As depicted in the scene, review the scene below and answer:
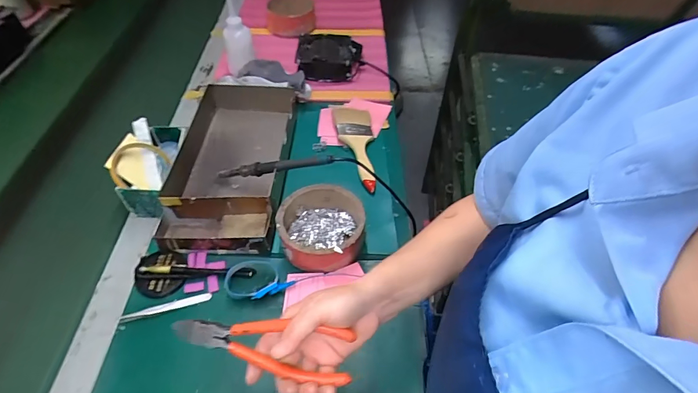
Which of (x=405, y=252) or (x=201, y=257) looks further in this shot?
(x=201, y=257)

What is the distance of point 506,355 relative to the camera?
225mm

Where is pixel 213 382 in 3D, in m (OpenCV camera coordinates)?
(-0.160, 0.219, 0.455)

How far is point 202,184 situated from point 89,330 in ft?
0.838

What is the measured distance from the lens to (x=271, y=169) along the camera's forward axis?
0.587 meters

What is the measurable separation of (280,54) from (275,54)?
0.013 metres

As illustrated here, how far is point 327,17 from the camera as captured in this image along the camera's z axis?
1053mm

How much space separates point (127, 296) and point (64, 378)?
0.359 feet

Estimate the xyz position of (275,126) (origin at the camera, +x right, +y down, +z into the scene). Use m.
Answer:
(-0.138, -0.131, 0.720)

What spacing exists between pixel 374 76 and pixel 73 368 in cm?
73.0

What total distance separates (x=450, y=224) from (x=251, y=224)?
29.3 centimetres

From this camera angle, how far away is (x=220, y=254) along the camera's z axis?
55.8cm

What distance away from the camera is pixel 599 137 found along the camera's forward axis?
0.238 metres

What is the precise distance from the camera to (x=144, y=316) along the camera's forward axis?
19.51 inches

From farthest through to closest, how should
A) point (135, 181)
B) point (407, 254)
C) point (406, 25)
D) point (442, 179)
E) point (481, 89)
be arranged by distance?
point (406, 25), point (442, 179), point (481, 89), point (135, 181), point (407, 254)

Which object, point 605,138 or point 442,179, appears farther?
point 442,179

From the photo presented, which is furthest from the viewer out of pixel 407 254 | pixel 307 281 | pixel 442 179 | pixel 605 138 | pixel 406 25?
pixel 406 25

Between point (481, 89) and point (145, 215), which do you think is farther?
point (481, 89)

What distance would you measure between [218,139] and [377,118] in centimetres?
30.2

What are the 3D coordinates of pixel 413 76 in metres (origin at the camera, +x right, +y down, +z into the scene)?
(0.383, -0.712, 2.287)

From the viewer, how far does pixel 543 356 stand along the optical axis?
0.668 ft

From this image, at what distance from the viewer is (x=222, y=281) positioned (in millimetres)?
531

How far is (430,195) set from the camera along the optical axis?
60.99 inches
